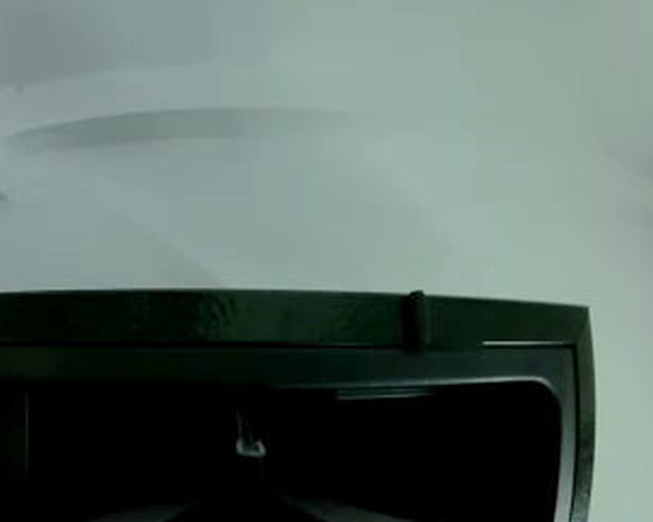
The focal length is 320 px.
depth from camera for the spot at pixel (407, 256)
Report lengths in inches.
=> 24.0 inches.
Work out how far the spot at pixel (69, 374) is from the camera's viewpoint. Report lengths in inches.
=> 3.3 inches.
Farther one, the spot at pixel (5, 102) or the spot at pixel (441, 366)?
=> The spot at pixel (5, 102).
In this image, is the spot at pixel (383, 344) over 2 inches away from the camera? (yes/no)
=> Yes.
